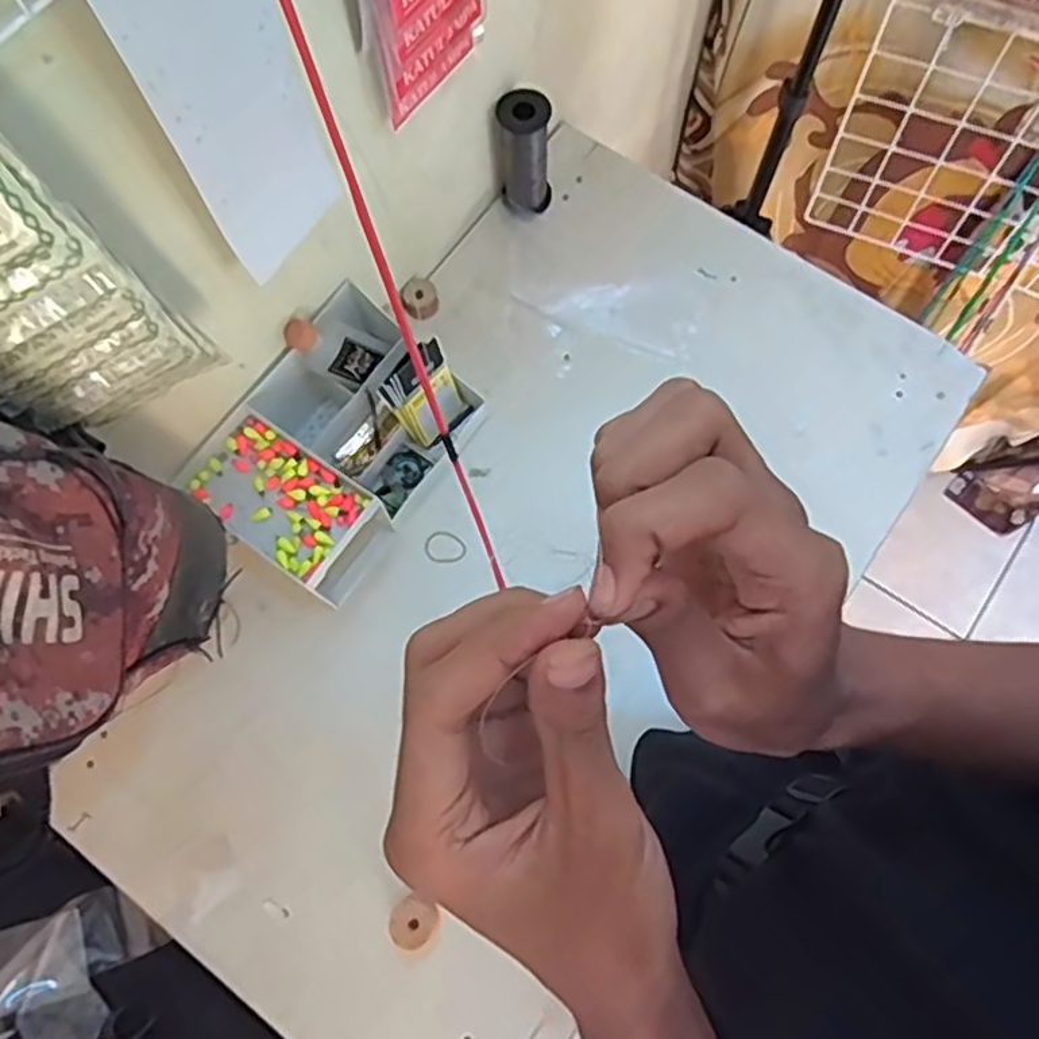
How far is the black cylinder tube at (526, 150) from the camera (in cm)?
76.8
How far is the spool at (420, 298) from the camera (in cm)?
77.9
